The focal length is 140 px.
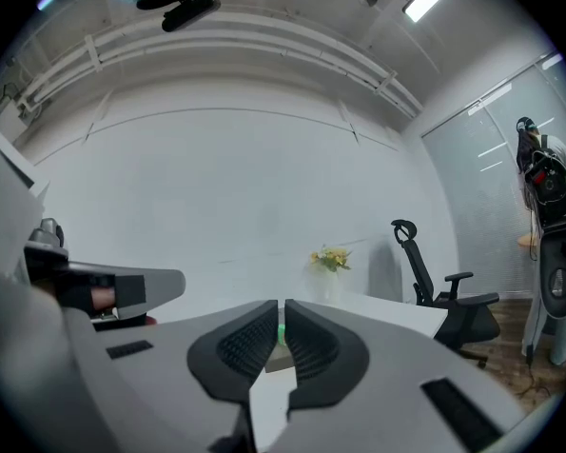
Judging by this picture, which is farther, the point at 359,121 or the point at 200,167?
the point at 359,121

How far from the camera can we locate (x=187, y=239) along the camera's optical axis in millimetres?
614

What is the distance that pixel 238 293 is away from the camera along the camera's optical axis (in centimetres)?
64.4

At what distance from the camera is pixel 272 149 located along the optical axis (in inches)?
34.64

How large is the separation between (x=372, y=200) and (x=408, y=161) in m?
1.493

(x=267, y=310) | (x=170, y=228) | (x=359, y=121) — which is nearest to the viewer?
(x=267, y=310)

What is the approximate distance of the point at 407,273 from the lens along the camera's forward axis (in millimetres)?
1160

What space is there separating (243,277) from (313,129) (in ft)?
3.966

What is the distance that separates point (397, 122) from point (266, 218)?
2.987m

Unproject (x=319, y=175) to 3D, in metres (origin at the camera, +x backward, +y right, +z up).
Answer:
(-0.963, 0.252, 0.357)

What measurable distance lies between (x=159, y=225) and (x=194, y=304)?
0.420 metres

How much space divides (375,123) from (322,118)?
3.677 feet

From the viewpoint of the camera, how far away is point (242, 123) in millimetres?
849

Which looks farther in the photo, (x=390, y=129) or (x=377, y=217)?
(x=390, y=129)

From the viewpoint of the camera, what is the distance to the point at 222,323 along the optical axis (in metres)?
0.067

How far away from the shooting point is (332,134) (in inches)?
44.53

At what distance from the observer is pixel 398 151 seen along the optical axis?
5.243 ft

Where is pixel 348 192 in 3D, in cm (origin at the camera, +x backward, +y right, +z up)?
(-102.8, 49.8, 25.9)

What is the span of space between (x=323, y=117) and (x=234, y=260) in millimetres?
1436

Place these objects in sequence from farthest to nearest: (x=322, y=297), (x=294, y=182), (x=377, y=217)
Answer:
(x=377, y=217) > (x=294, y=182) > (x=322, y=297)

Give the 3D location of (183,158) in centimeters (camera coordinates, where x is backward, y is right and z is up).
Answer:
(-67.6, -56.2, 38.9)

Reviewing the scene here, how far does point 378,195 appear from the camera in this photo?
3.822 feet
